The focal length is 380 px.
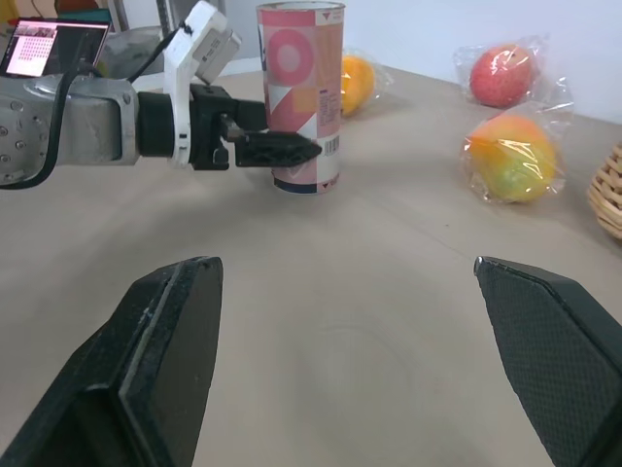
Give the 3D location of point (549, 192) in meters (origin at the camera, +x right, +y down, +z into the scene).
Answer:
(0.200, -0.034, 0.317)

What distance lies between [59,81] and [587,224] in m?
0.400

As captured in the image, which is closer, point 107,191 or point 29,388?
point 29,388

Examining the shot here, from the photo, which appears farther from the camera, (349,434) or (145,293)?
(349,434)

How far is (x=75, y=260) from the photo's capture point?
0.261m

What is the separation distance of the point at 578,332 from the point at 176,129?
10.71 inches

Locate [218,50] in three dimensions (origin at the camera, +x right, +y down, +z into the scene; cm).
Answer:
(-6.9, -13.6, 28.2)

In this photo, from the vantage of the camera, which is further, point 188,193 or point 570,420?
point 188,193

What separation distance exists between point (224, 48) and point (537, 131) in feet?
0.860

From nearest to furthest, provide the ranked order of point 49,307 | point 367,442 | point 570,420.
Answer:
point 570,420, point 367,442, point 49,307

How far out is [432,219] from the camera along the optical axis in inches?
12.17

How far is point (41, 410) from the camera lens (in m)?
0.053

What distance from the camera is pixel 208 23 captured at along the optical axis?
262mm

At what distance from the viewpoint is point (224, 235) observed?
28.6cm

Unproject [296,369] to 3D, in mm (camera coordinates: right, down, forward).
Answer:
(-7, 68, 191)

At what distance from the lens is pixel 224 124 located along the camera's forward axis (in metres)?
0.287

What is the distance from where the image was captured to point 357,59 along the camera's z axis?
48.8 centimetres

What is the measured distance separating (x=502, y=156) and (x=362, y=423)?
0.256m

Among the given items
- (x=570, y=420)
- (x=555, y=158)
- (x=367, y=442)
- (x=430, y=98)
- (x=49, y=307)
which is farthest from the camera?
(x=430, y=98)

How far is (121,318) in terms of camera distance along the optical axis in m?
0.064

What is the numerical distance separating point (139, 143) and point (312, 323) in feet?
0.602

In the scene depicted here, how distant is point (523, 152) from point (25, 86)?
0.361 meters

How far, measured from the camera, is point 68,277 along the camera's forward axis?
24.8cm
